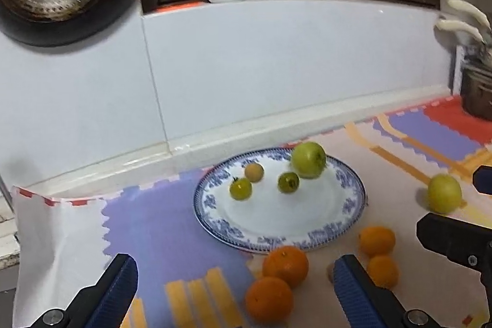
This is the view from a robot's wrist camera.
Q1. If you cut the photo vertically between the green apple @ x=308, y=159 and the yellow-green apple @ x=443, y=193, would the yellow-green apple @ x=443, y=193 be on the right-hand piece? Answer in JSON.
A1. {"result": "yes"}

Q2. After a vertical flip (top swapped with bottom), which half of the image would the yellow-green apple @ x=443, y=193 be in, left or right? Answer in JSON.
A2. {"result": "right"}

